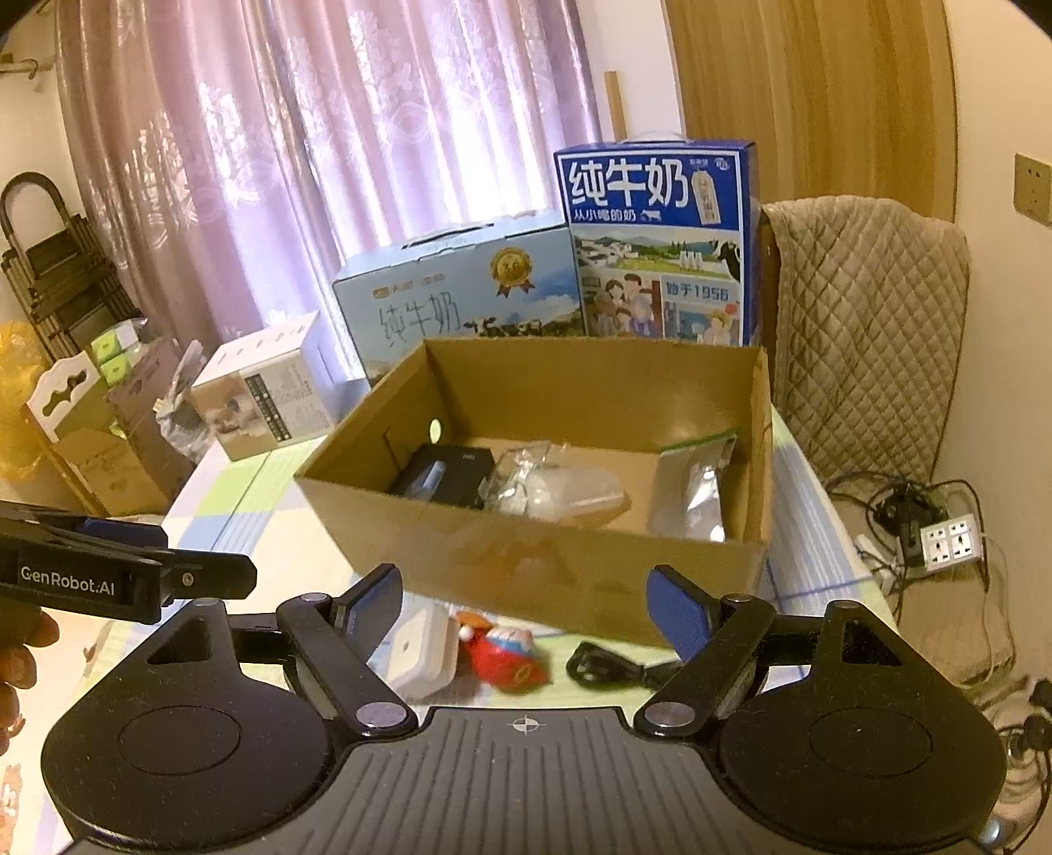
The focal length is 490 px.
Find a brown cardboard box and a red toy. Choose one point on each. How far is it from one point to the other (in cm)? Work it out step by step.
Brown cardboard box: at (137, 473), depth ≈ 99.4 cm
Red toy: at (502, 654), depth ≈ 30.7 cm
Difference in the image plane ≈ 100.4 cm
Depth difference = 99.4 − 30.7 = 68.7 cm
Straight-line distance = √(difference in the image plane² + depth difference²) = √(100.4² + 68.7²) = 121.7 cm
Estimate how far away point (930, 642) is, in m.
0.516
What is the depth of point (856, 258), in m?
0.538
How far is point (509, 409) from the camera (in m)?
0.517
